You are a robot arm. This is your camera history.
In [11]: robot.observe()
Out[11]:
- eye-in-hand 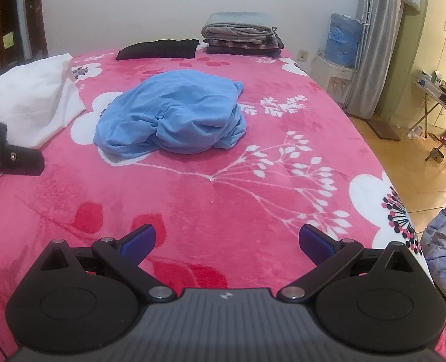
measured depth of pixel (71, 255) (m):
0.071
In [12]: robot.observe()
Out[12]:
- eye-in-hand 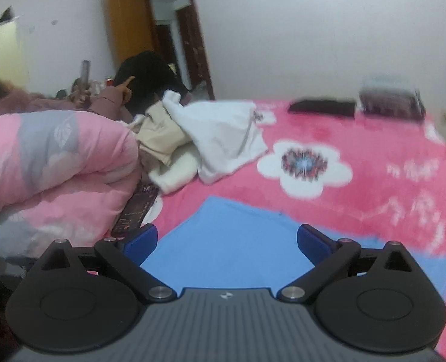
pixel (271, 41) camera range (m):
1.547
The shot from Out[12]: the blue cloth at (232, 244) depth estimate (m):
0.373
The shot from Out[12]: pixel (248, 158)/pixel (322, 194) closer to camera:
pixel (322, 194)
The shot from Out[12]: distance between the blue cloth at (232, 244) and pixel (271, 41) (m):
1.748
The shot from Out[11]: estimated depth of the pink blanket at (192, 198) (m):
0.267
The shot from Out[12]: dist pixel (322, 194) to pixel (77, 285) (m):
0.462
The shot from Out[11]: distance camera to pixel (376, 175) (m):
0.304
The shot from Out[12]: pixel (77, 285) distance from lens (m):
0.052
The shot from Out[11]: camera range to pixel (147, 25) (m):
1.260
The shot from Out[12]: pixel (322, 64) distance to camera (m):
1.418
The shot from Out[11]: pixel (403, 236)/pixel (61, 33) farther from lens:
pixel (61, 33)
